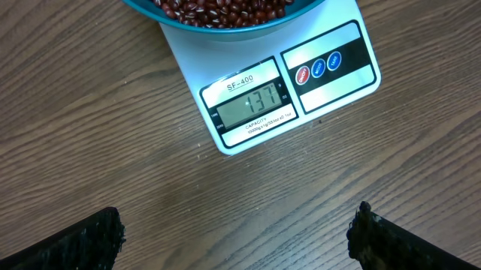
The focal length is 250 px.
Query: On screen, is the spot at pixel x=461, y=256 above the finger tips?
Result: No.
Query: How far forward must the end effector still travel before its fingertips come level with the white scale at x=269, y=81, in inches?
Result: That'd be 5.2 inches.
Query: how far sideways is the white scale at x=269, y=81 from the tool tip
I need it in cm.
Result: Just about 2.4 centimetres right.
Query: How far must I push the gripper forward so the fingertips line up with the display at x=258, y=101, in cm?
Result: Looks like 12.6 centimetres.
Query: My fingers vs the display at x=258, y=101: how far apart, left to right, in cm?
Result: Roughly 1.4 centimetres right.
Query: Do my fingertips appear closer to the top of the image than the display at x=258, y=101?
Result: No.
